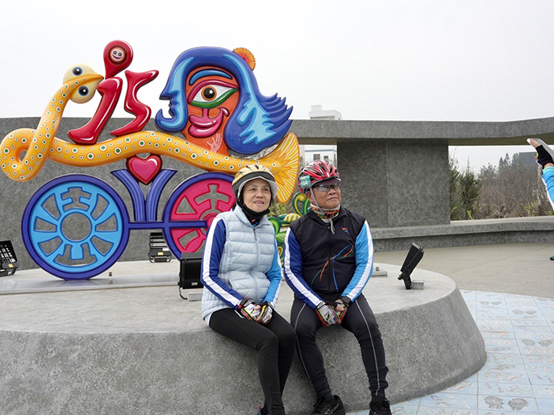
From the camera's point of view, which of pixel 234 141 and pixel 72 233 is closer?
pixel 234 141

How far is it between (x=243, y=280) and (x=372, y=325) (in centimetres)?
84

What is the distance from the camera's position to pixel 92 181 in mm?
5647

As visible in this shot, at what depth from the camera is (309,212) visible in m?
3.80

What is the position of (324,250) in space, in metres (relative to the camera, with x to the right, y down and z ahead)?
(0.31, 0.28, 3.64)

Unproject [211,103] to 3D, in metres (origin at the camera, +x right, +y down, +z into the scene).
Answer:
(-0.70, -1.11, 5.88)

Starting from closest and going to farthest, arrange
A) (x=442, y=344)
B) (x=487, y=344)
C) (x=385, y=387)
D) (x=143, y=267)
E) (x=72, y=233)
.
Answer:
(x=385, y=387), (x=442, y=344), (x=487, y=344), (x=143, y=267), (x=72, y=233)

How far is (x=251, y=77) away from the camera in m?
5.96

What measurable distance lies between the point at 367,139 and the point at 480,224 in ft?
12.4

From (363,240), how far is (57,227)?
3.42m

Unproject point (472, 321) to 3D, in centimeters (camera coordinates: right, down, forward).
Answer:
(170, 99, 474)

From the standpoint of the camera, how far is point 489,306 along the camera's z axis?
21.8 feet

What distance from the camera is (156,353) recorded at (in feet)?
11.2

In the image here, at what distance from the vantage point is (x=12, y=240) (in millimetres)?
10803

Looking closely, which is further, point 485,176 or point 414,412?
point 485,176

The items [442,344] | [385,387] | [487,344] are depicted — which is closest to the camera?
[385,387]

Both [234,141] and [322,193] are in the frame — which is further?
[234,141]

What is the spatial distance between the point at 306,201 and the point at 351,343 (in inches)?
98.8

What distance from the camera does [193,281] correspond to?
16.0 ft

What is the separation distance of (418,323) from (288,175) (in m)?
2.57

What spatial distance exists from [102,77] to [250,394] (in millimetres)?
3796

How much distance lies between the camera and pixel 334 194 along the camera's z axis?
12.0 ft

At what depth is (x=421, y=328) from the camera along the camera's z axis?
3964 mm
